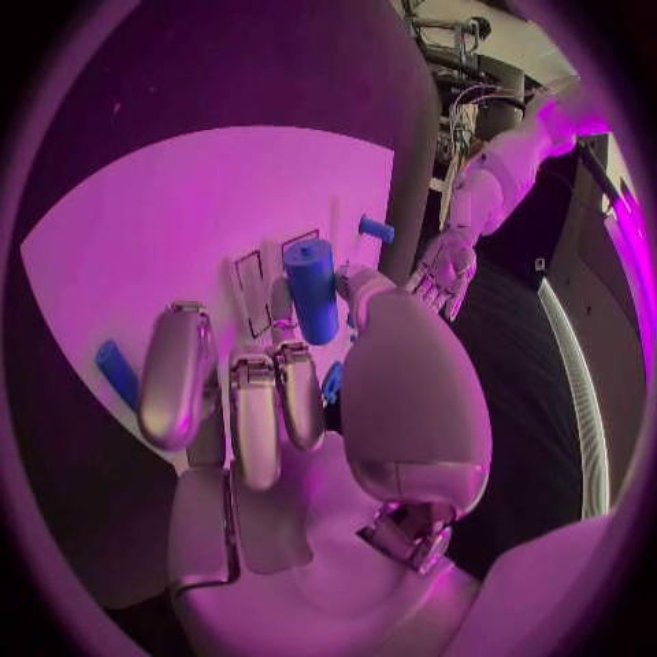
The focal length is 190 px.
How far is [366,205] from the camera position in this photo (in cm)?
21.8

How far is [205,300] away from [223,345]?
0.034 m

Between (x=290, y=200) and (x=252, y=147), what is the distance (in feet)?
0.152

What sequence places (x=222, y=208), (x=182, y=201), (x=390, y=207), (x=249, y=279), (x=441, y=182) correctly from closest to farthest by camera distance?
(x=182, y=201), (x=222, y=208), (x=249, y=279), (x=390, y=207), (x=441, y=182)

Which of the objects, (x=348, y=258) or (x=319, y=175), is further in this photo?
(x=348, y=258)

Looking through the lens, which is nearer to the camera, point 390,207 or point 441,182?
point 390,207

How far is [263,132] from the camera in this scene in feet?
0.303

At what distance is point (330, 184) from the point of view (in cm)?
15.8

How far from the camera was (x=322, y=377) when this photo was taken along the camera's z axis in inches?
12.13

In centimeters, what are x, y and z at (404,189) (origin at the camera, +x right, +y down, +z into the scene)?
(16.7, -23.3, 32.6)

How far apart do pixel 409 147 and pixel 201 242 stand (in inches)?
15.65

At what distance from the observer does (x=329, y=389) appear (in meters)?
0.330

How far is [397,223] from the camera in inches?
14.07

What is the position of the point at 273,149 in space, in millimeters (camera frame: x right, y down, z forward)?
(-36, -100, 103)

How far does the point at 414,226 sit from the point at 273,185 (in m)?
0.492

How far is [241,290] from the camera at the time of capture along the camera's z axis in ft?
0.387

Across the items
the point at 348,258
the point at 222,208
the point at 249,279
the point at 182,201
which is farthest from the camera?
the point at 348,258

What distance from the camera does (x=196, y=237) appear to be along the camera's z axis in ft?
0.287

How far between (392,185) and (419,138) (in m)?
0.182

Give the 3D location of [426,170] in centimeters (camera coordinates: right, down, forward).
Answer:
(29.4, -36.7, 41.4)

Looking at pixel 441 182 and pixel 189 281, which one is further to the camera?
pixel 441 182

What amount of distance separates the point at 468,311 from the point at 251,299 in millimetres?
1658

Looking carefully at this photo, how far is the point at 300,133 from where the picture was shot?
0.113 m
